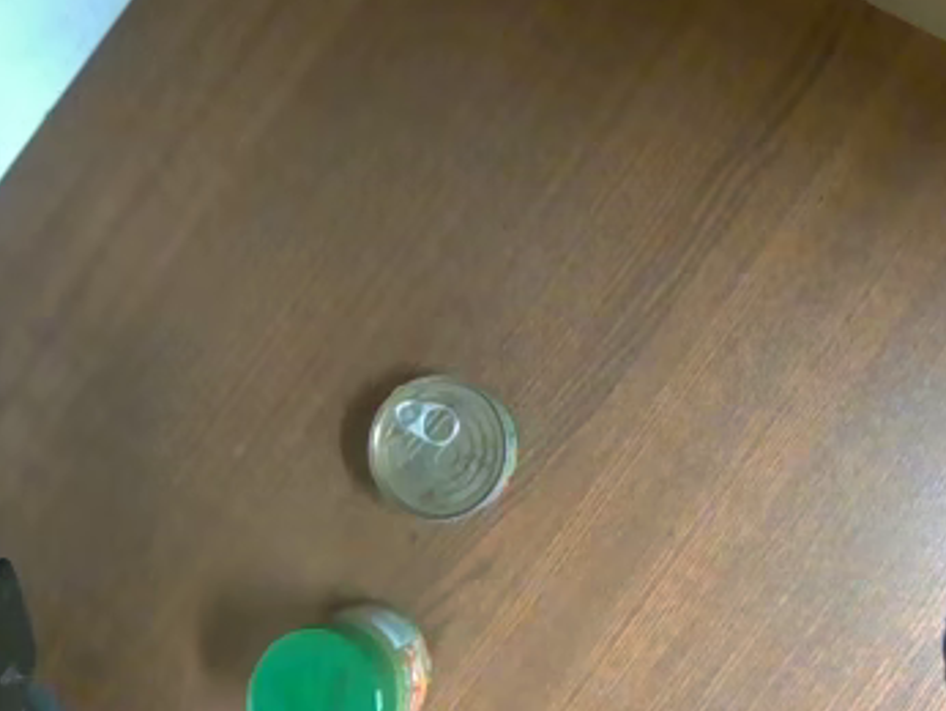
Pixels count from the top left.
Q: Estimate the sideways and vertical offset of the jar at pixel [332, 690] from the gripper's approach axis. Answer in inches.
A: left by 3.0 in, down by 10.4 in
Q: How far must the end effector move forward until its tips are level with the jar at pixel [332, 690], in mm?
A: around 216 mm
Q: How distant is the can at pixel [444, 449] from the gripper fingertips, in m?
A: around 0.376 m
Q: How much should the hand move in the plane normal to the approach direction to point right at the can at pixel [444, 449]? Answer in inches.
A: left by 1.1 in, down by 8.0 in
